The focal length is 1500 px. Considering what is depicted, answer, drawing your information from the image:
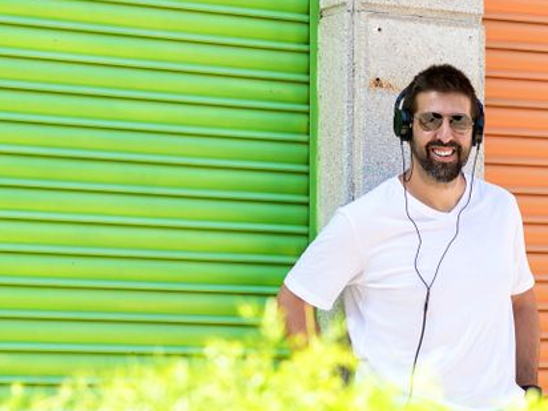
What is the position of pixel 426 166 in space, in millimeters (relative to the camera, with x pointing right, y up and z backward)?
(594, 151, -5866)

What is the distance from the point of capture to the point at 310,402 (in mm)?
3099

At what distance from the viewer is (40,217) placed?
6114mm

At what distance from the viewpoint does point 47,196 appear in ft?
20.1

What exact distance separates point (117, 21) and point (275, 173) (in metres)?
0.98

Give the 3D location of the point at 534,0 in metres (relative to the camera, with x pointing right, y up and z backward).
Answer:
(1.26, 1.00, -7.31)

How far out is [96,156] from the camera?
20.4 feet

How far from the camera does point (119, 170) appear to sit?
247 inches

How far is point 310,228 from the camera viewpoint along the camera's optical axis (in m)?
6.66

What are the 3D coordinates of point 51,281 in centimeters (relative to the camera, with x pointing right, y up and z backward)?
(-91, -31, -611)

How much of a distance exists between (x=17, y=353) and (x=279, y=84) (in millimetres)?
1668

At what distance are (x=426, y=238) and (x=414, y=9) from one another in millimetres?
1304

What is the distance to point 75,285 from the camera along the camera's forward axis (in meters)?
6.15

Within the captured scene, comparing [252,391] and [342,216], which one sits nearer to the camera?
[252,391]

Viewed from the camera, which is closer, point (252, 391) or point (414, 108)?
point (252, 391)

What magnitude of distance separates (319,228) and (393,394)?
134 inches

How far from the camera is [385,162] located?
6.52 metres

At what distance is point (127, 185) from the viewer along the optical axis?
6289 mm

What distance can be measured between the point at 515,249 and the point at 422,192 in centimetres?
50

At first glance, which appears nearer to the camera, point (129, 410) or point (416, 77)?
point (129, 410)

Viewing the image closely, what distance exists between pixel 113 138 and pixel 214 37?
0.66m
